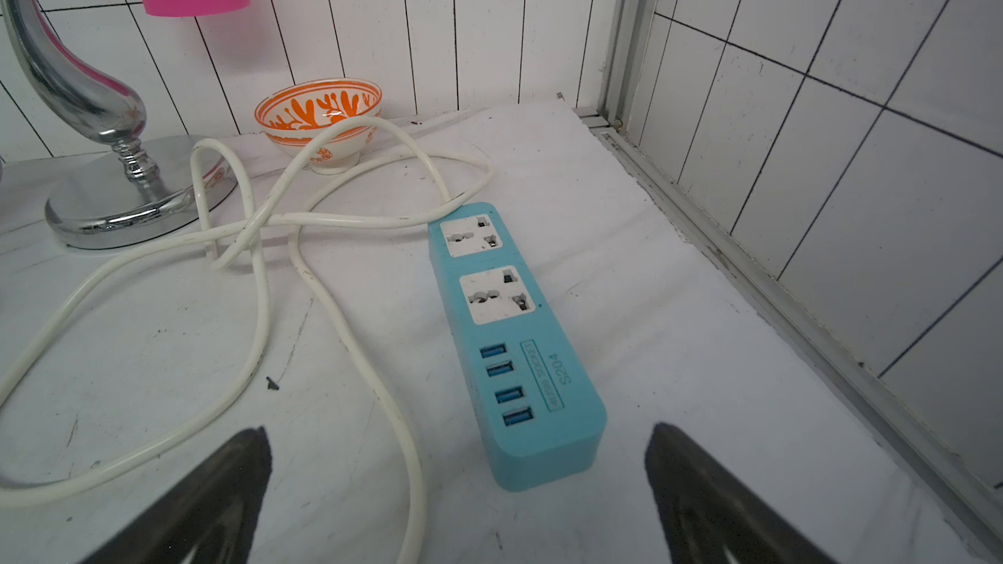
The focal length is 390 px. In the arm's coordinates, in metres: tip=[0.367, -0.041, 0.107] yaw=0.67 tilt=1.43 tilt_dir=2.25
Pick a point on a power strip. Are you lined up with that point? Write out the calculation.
Power strip: pixel (534, 394)
Where the gripper would land, going straight down: below the image
Offset right in the image ≈ 0.031 m
Offset up in the image ≈ 0.051 m
Image right, in the arm's axes = (cos(yaw), sin(yaw)) = (cos(0.67), sin(0.67)) = (0.784, 0.621)
Image up, in the arm's axes = (-sin(yaw), cos(yaw)) = (-0.621, 0.784)
Move = offset right × image right + offset up × image up = 0.031 × (0.784, 0.621) + 0.051 × (-0.621, 0.784) = (-0.007, 0.059) m
Target = tip + move = (0.367, -0.041) + (-0.007, 0.059) = (0.360, 0.018) m
Distance to move = √((-0.007)² + 0.059²) = 0.059 m
Lined up (within 0.02 m)? 0.059 ≥ 0.02, so no
